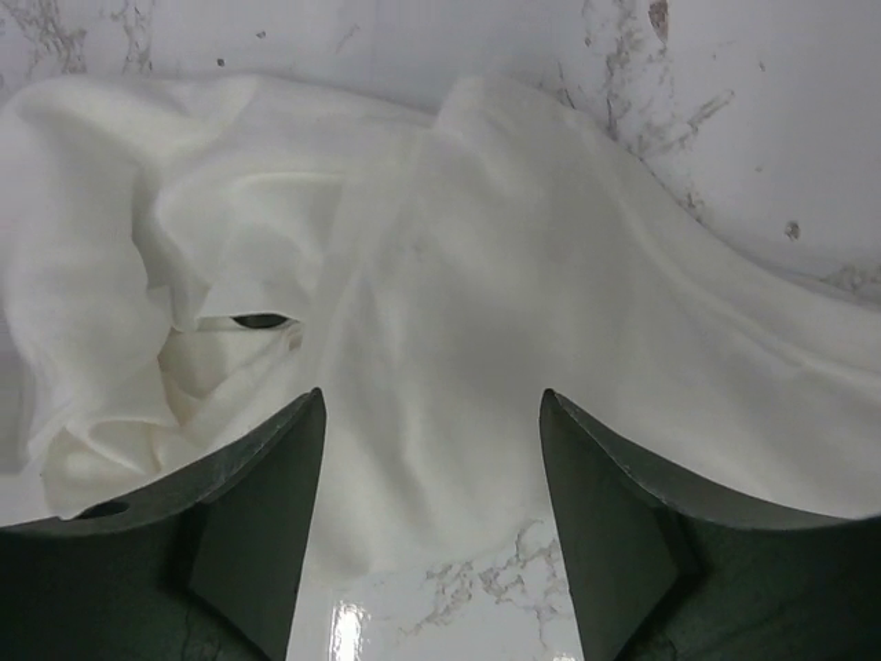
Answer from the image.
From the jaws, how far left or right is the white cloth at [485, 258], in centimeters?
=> right 1.9 cm
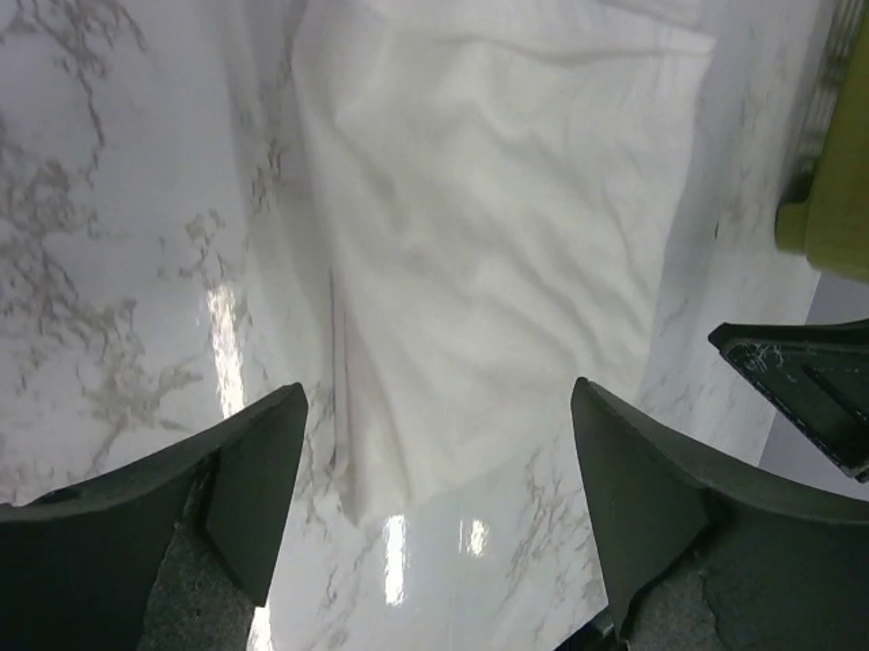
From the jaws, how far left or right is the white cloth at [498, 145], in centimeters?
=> right 2.7 cm
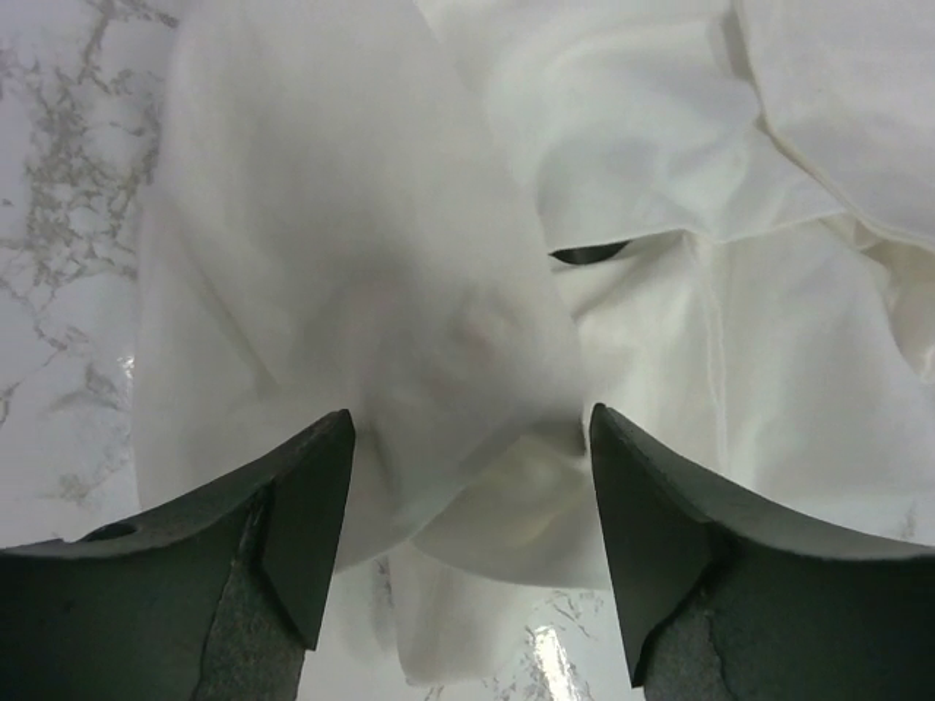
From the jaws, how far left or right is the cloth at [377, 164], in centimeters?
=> left 2.5 cm
